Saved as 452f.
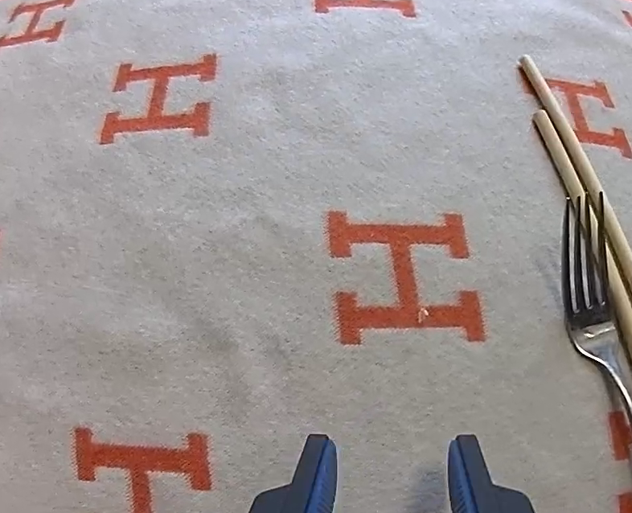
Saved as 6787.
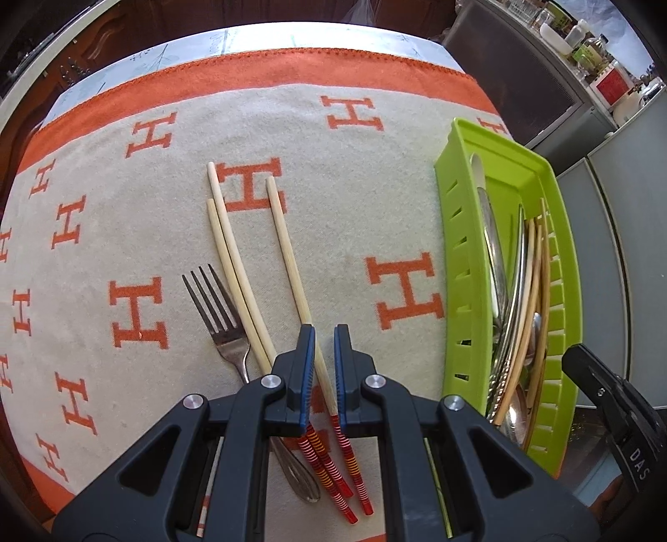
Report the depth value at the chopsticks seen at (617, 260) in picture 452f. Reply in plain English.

Its depth is about 15.8 centimeters.

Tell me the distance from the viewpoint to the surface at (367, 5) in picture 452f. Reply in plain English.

Maybe 20.9 centimeters.

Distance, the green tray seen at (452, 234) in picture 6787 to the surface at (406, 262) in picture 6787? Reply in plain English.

Roughly 3.7 centimeters in a straight line.

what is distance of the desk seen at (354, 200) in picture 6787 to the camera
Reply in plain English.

Depth: 16.5 centimeters.

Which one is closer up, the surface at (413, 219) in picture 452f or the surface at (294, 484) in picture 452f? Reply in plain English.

That's the surface at (294, 484) in picture 452f.

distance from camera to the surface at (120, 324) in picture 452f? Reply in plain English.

15.1 centimeters, roughly.

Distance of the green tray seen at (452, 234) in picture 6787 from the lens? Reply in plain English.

15.3 centimeters from the camera.

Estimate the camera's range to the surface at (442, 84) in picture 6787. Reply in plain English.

The depth is 22.4 centimeters.

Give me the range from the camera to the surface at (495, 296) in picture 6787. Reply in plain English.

14.9 centimeters from the camera.

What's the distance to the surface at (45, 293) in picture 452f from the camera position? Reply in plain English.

Looks like 15.5 centimeters.

